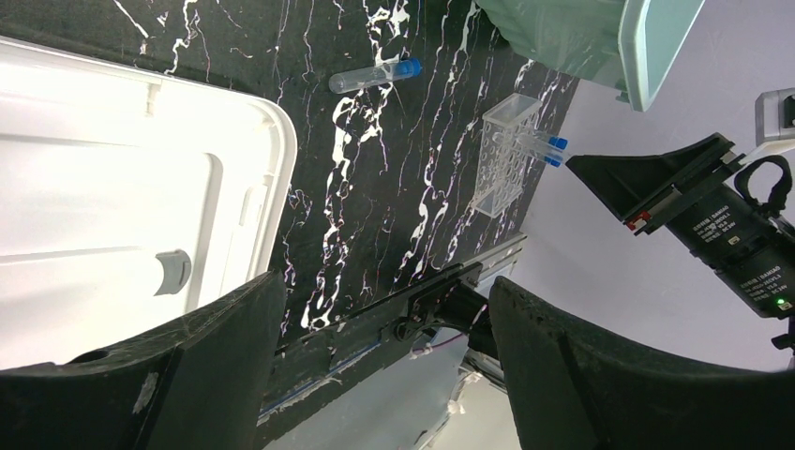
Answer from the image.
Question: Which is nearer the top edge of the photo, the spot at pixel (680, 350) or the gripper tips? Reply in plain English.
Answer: The gripper tips are nearer the top of the photo than the spot at pixel (680, 350).

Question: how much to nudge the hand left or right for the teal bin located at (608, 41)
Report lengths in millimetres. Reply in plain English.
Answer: I need to move sideways to line up with the teal bin located at (608, 41), and the move is 141 millimetres right.

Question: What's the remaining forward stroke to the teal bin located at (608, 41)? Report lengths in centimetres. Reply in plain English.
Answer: Along where the gripper points, the separation between its tips and the teal bin located at (608, 41) is 17.2 centimetres.

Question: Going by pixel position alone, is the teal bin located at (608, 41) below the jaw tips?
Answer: No.

